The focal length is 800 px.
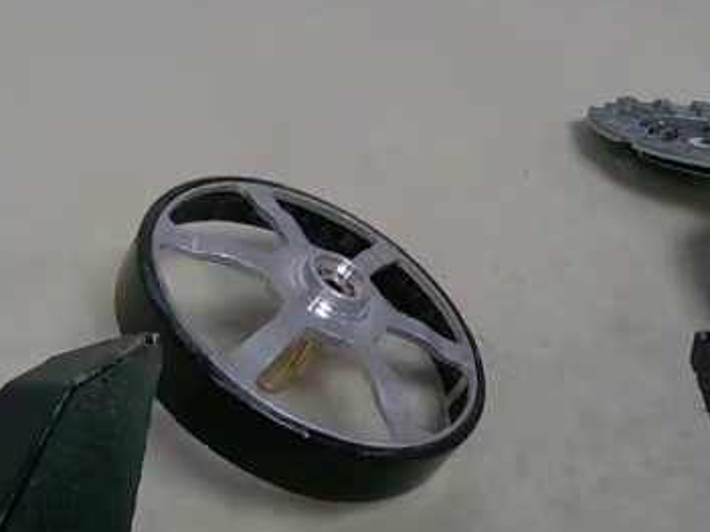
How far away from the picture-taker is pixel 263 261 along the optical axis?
0.539ft

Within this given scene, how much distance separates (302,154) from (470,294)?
0.237 feet

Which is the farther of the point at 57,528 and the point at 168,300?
the point at 168,300

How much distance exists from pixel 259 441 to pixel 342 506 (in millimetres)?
37

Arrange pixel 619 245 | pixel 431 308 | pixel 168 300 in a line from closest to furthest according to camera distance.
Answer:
pixel 168 300
pixel 431 308
pixel 619 245

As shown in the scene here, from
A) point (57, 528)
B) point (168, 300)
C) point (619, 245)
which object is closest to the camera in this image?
point (57, 528)

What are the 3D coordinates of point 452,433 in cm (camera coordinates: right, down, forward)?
(1.8, 3.2, 15.1)

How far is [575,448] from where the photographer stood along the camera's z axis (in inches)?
7.33

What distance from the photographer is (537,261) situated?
0.24 metres

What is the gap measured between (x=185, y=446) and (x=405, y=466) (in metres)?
0.05

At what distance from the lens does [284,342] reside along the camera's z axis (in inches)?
5.71

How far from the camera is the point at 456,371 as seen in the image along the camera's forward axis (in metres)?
0.17

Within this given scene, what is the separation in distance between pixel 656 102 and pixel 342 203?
0.16 meters

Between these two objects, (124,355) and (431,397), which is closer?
(124,355)

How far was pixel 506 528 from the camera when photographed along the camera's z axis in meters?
0.16

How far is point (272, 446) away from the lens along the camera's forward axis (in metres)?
0.13

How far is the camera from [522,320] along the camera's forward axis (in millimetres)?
218

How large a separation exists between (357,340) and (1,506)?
10.0 cm

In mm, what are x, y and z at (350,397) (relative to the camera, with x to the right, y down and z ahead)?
(-1, 29, 174)

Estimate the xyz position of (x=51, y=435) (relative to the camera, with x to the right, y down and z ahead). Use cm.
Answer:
(-2.6, 1.5, 6.8)

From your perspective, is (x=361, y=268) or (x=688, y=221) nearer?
(x=361, y=268)

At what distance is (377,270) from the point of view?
18.6cm

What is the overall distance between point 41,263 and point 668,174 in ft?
0.72
